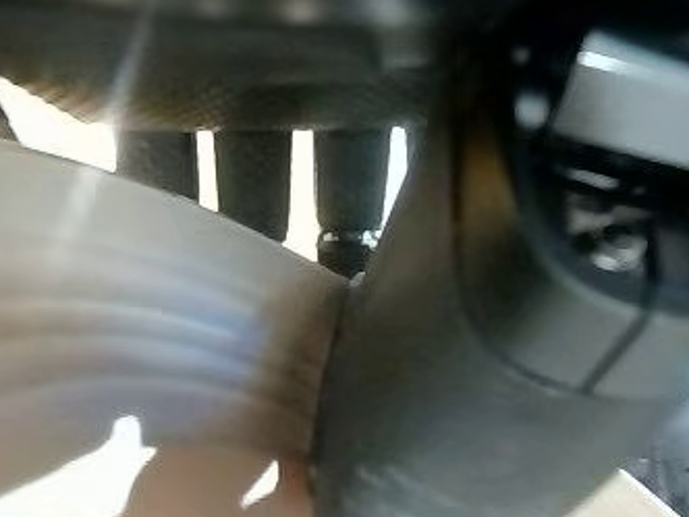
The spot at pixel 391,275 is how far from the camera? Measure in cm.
6.8

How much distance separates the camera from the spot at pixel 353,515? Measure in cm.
8.8

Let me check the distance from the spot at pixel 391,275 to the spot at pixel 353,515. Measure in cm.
4.0

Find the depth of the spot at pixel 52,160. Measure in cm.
8.3

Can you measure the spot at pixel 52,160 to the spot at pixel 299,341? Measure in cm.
4.4

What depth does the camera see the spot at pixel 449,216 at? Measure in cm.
5.8

